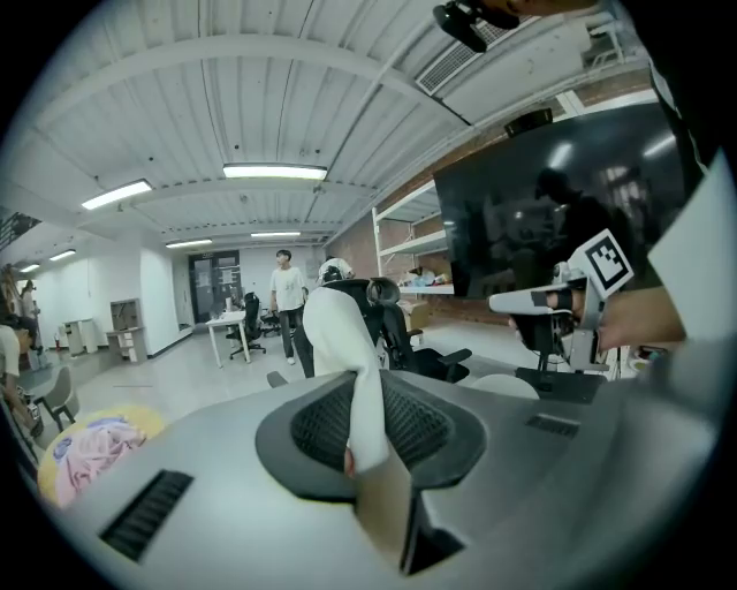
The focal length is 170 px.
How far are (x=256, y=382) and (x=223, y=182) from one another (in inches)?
110.59

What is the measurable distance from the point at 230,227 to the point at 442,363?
4.812 m

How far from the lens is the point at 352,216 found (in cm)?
377.7

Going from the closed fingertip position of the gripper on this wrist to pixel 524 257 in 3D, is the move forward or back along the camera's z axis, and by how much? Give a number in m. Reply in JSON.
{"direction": "forward", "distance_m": 0.447}

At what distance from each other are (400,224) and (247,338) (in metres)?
3.094

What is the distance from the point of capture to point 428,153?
1697mm

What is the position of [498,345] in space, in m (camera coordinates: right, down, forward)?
(0.924, 0.395, 1.021)

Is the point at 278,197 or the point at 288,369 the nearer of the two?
the point at 288,369

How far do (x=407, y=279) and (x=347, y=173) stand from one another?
6.461 ft

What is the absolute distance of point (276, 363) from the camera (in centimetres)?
241.3

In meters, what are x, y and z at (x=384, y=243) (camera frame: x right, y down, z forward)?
(0.300, -0.794, 2.959)

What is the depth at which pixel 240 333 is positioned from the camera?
8.106ft

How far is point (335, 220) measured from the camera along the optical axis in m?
4.477

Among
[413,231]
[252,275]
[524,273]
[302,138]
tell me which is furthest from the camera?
[252,275]

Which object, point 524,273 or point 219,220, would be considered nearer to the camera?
point 524,273

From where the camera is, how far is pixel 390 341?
1.267m

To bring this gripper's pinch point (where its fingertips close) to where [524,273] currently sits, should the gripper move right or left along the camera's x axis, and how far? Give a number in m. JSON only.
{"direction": "right", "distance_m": 0.640}

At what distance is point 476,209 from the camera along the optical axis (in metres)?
0.680

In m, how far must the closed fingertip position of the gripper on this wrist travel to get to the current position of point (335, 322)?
0.043

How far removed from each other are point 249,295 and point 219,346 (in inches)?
62.10

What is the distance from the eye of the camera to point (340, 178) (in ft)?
8.319

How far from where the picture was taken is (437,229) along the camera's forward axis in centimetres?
192.8

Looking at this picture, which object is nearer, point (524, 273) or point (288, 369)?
point (524, 273)

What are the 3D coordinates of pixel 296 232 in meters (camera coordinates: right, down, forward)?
(-1.696, -1.377, 3.917)

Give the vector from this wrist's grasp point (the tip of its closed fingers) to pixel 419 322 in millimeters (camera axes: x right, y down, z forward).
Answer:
(491, 257, 1469)

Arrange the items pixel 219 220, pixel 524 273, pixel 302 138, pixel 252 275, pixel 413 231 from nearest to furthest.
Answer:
1. pixel 524 273
2. pixel 302 138
3. pixel 413 231
4. pixel 219 220
5. pixel 252 275

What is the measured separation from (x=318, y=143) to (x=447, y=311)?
254.8 centimetres
